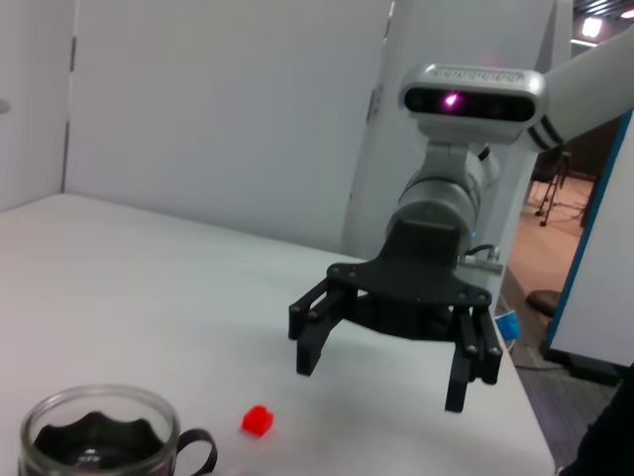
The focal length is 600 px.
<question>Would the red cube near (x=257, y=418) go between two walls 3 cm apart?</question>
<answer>yes</answer>
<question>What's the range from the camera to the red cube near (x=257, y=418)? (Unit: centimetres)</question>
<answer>about 40.5 cm</answer>
